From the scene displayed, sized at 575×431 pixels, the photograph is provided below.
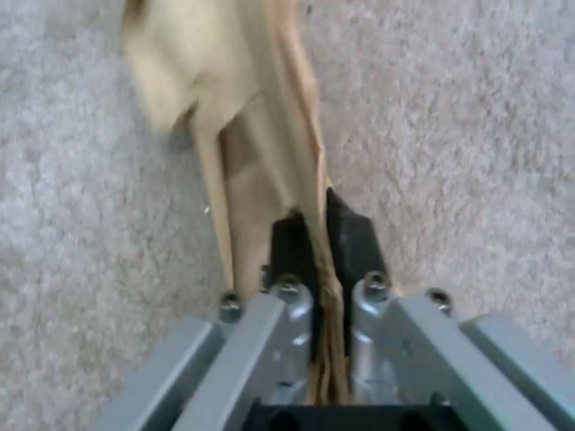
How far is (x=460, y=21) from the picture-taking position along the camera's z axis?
0.161 meters

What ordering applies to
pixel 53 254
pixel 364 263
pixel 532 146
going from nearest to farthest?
pixel 364 263
pixel 53 254
pixel 532 146

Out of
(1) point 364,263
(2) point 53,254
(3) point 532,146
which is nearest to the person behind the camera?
(1) point 364,263

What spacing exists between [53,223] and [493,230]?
203mm

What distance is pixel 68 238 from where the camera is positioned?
12.2 centimetres

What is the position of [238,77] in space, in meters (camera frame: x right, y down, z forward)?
(-0.021, -0.043, 0.120)

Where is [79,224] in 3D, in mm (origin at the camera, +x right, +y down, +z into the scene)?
(-89, 3, 123)

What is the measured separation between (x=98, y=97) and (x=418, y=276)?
0.160 meters

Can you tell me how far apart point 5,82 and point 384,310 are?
0.169 meters

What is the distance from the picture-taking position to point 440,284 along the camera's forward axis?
5.35 inches

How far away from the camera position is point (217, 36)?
119mm

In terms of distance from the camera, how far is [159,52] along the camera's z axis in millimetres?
121

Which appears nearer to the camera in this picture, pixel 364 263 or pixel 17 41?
pixel 364 263

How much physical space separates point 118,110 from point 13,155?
4.3cm

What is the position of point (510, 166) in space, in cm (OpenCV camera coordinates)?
(11.6, -2.0, 15.2)

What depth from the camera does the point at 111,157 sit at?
0.130m

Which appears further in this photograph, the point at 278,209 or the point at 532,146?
the point at 532,146

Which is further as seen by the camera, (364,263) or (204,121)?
(204,121)

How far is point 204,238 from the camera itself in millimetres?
131

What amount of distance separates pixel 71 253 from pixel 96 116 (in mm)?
47

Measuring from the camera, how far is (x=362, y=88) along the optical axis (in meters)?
0.146

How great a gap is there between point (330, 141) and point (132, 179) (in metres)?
0.092

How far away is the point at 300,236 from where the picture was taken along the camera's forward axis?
11.0 cm
